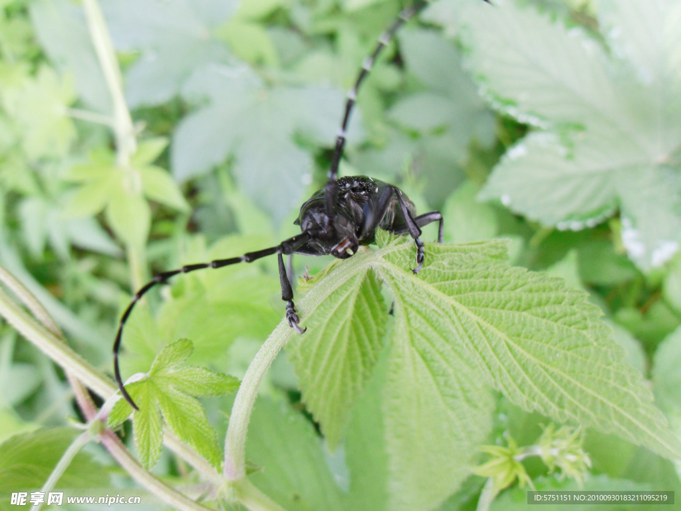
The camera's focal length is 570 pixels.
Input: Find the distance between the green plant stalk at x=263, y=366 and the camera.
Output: I'd say 70 mm.
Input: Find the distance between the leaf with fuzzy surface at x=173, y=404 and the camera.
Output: I'd say 73 mm.
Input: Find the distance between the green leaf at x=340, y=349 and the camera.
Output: I'd say 82 mm.
